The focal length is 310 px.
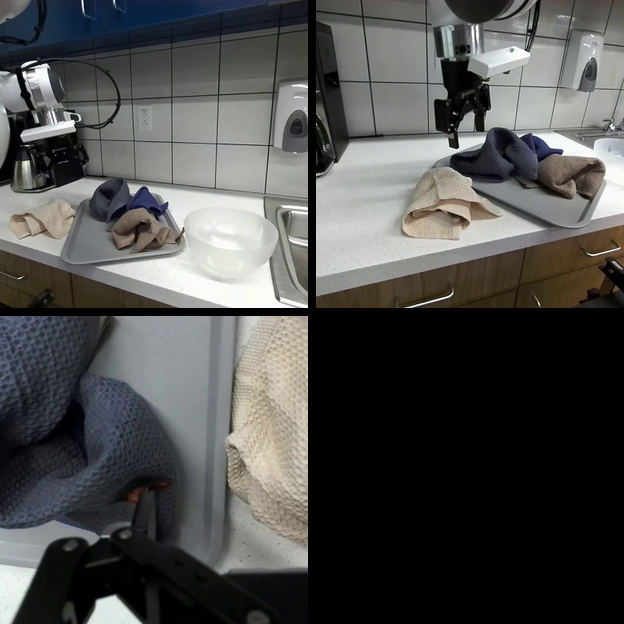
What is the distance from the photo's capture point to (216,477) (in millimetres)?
280

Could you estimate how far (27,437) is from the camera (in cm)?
23.9

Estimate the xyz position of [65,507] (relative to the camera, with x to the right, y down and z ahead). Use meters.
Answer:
(-0.057, 0.024, 0.208)

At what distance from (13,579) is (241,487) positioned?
307 mm

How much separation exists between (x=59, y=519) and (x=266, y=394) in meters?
0.243

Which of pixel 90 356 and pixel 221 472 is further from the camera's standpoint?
pixel 221 472

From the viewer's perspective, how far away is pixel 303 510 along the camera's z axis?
212 mm

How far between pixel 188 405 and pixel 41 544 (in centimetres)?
23.3

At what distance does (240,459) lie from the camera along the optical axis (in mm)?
263

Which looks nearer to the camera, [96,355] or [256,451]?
[256,451]

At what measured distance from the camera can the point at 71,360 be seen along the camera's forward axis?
229 mm

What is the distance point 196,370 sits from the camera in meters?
0.269

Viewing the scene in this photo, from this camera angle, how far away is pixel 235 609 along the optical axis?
70 millimetres

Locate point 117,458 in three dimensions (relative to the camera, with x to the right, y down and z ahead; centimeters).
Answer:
(-2.4, -0.7, 20.8)

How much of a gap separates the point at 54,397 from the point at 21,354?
0.112ft

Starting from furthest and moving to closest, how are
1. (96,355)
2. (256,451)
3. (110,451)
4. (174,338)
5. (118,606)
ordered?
(118,606) → (96,355) → (174,338) → (256,451) → (110,451)

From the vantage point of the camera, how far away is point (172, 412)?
286 mm

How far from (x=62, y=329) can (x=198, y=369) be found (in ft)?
0.367

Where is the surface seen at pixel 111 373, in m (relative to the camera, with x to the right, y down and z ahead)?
(-0.038, -0.088, 0.288)

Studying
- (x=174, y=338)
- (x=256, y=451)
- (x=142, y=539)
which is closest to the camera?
(x=142, y=539)

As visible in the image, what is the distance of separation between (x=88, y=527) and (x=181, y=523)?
94 mm

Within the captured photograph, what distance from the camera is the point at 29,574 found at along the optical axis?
0.397 meters

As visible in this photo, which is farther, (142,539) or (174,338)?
(174,338)
